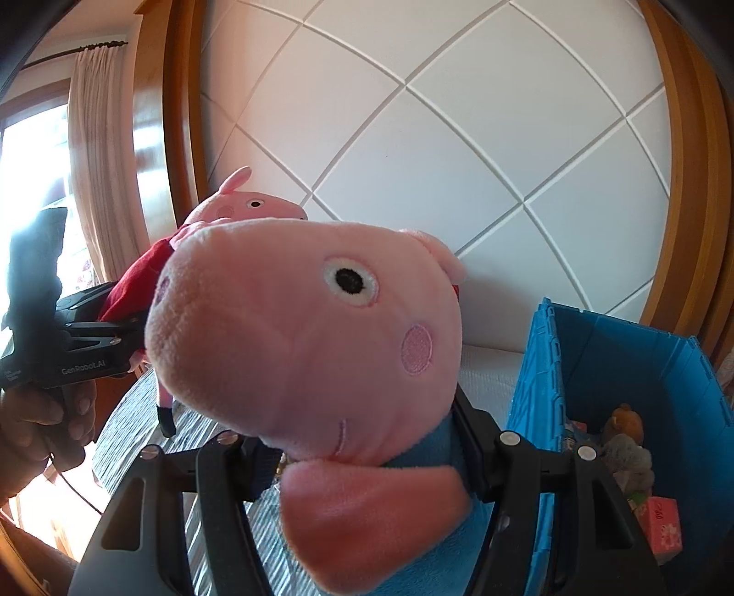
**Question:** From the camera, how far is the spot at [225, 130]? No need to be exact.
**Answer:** around 78 centimetres

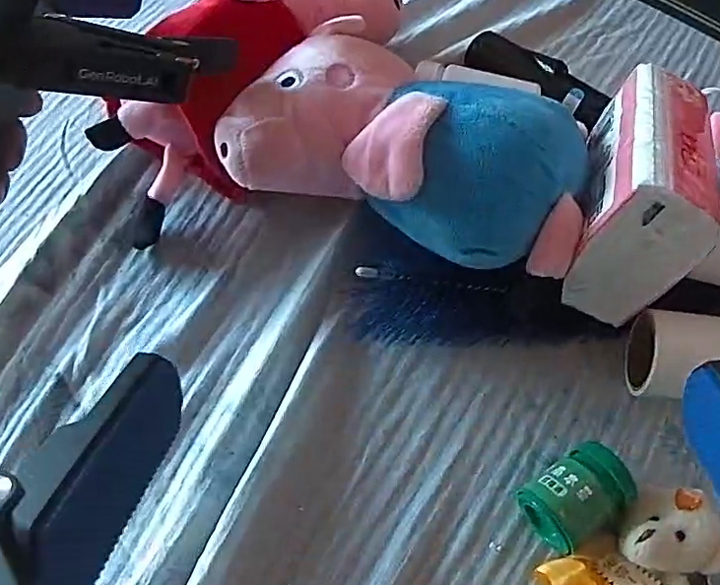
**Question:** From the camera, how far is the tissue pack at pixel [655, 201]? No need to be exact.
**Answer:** around 23 centimetres

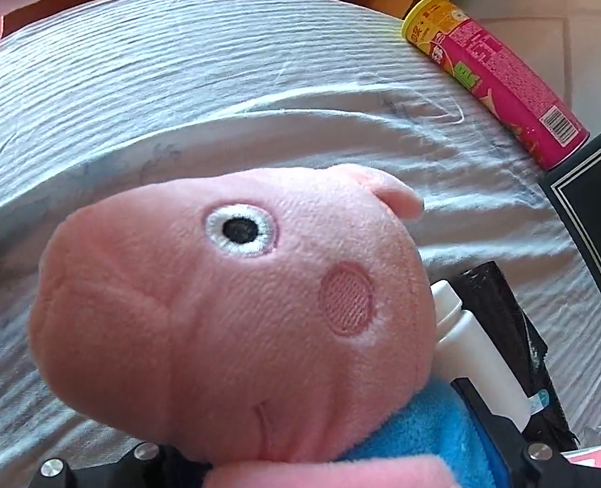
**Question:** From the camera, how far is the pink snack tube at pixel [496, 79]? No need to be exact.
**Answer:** around 27 centimetres

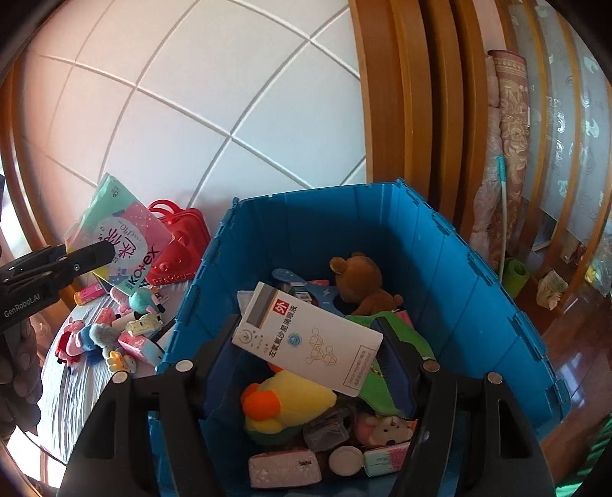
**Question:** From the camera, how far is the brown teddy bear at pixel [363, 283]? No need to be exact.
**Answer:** around 52 centimetres

